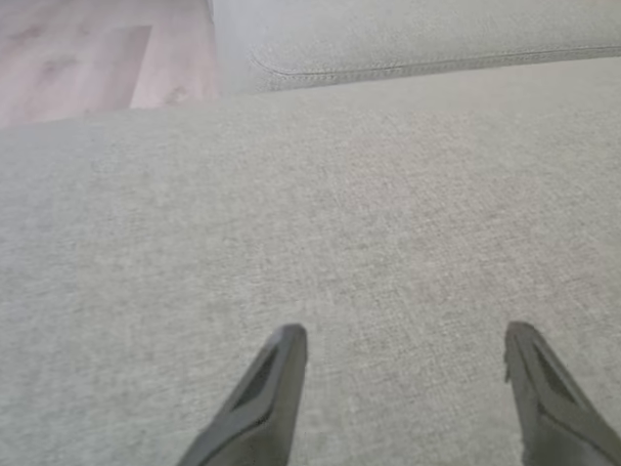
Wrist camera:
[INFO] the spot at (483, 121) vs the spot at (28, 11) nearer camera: spot at (483, 121)
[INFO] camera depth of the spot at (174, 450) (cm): 11.6
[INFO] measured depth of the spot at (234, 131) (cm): 26.6
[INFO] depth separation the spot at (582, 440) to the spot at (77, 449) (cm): 5.6
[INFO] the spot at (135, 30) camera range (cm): 209.1
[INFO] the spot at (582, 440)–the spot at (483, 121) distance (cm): 20.4
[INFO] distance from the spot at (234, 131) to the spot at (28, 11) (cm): 267.6
